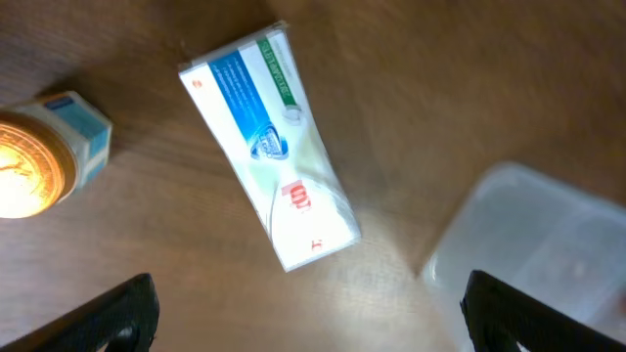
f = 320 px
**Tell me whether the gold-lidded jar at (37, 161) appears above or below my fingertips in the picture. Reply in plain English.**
The gold-lidded jar at (37, 161) appears above the fingertips in the picture.

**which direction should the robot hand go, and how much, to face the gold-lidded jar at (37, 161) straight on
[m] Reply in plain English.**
For the TCP to aim directly at the gold-lidded jar at (37, 161), the required in-plane correction is 0.105 meters left and 0.024 meters up.

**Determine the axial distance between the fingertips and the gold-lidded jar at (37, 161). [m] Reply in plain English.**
The approach depth from the fingertips to the gold-lidded jar at (37, 161) is about 0.040 meters.

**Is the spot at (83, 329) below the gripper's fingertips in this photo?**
Yes.

